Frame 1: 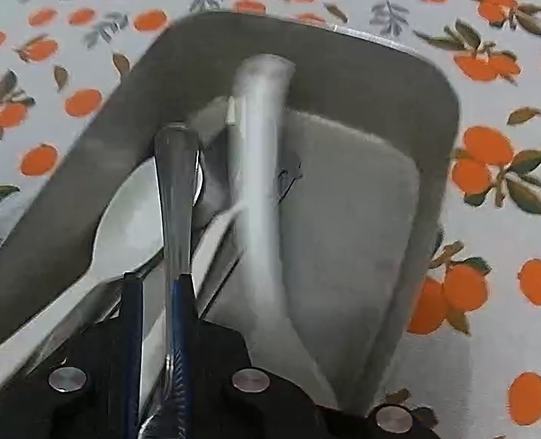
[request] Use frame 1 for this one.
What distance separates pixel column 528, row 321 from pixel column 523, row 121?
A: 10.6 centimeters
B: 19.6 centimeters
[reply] A
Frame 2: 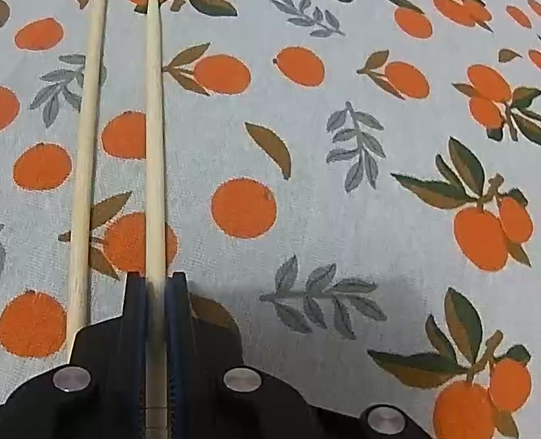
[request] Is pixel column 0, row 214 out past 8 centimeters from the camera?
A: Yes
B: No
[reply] A
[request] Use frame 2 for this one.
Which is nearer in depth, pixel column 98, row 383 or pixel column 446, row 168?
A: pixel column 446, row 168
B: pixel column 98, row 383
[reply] B
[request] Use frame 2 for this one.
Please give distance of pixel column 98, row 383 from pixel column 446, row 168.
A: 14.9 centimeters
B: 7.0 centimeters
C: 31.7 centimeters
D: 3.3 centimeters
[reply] A
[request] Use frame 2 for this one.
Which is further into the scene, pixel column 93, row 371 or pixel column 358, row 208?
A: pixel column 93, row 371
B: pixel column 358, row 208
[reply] B
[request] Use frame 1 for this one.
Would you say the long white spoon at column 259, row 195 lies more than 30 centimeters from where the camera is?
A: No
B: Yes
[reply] A
